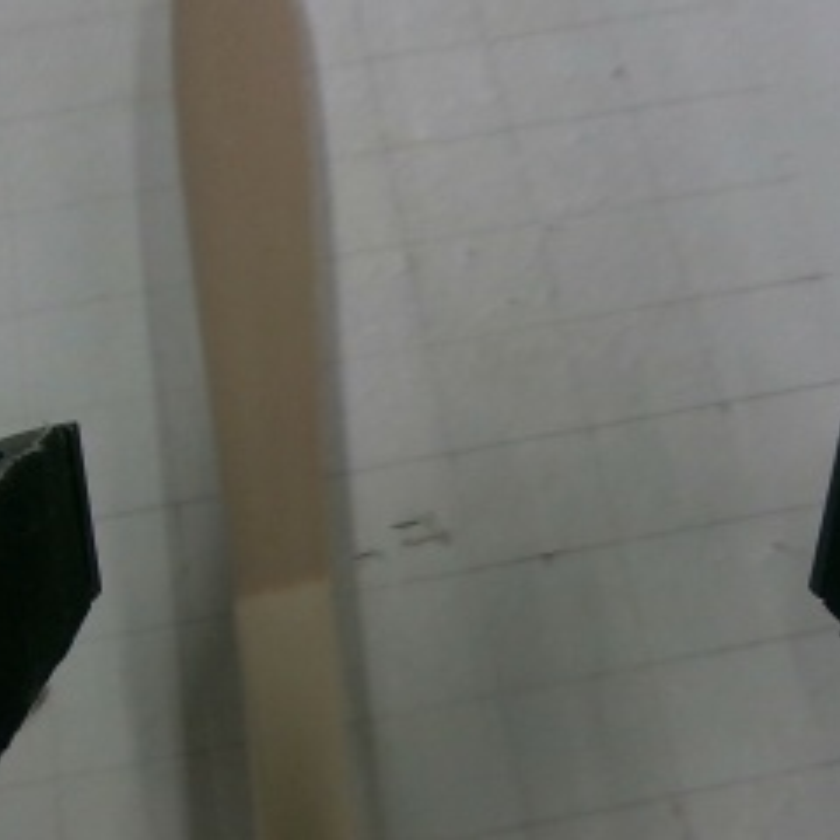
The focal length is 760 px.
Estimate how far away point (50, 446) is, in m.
0.084
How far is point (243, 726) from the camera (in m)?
0.119
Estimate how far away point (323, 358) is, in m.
0.133
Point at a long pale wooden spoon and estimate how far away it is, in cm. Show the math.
Position in the image: (264, 435)
Edge pixels: (216, 425), (338, 413)
Apparent span = √((338 − 216)² + (425 − 413)²) = 123 px
Actual span ≈ 2.1 cm
Distance = focal length × actual span ÷ apparent span = 760 × 2.1 ÷ 123 = 13.0 cm
